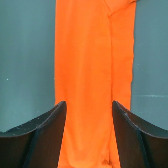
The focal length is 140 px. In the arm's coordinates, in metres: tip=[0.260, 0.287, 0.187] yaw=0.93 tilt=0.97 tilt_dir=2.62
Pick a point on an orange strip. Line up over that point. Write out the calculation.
Orange strip: at (85, 63)
Going straight down, the gripper lands at: (102, 100)
Offset right in the image ≈ -0.038 m
Offset up in the image ≈ 0.086 m
Image right, in the arm's axes = (cos(yaw), sin(yaw)) = (cos(0.93), sin(0.93)) = (0.598, 0.802)
Image up, in the arm's axes = (-sin(yaw), cos(yaw)) = (-0.802, 0.598)
Move = offset right × image right + offset up × image up = -0.038 × (0.598, 0.802) + 0.086 × (-0.802, 0.598) = (-0.092, 0.021) m
Goal = tip + move = (0.260, 0.287) + (-0.092, 0.021) = (0.168, 0.308) m
Length of the move = √((-0.092)² + 0.021²) = 0.094 m
Lined up to begin with (within 0.02 m)? 0.094 ≥ 0.02, so no
